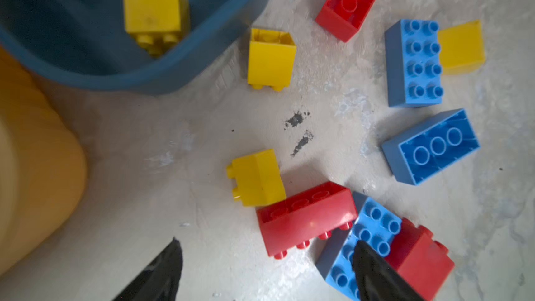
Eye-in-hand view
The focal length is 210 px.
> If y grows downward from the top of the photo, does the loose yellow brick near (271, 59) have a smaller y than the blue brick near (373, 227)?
yes
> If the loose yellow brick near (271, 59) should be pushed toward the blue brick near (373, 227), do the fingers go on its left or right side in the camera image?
left
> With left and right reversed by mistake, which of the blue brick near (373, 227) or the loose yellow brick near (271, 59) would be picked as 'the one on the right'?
the loose yellow brick
